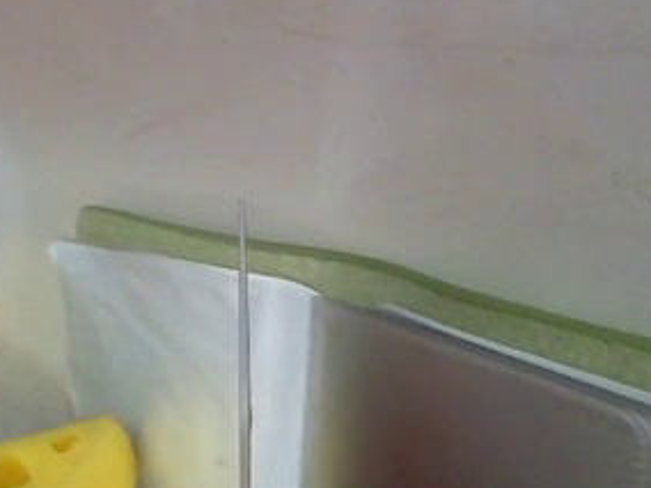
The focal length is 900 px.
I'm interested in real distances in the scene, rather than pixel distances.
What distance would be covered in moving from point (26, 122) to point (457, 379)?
139 mm

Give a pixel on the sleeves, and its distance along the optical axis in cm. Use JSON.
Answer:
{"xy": [516, 450], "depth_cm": 12.5}

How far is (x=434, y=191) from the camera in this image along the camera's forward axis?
0.135 meters

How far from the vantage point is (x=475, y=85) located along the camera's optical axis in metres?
0.129

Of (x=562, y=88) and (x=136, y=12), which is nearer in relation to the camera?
(x=562, y=88)

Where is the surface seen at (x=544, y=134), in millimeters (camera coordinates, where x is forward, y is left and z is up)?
(122, -29, 15)

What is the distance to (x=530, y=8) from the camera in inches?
4.83

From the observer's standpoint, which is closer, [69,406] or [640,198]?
[640,198]

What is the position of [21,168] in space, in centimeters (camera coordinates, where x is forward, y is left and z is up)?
(22.4, 7.8, 1.9)

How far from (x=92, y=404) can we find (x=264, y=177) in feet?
0.258

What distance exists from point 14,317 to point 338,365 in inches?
4.63

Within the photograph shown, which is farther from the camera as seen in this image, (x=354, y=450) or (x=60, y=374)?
(x=60, y=374)

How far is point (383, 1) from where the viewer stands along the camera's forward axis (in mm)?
140

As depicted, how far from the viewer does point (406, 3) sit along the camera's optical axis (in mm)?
137

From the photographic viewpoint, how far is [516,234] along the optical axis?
126mm

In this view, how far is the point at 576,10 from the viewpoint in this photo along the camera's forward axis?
0.389 ft

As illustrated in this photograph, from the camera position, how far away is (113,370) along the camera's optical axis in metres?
0.199

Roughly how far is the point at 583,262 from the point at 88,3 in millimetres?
129
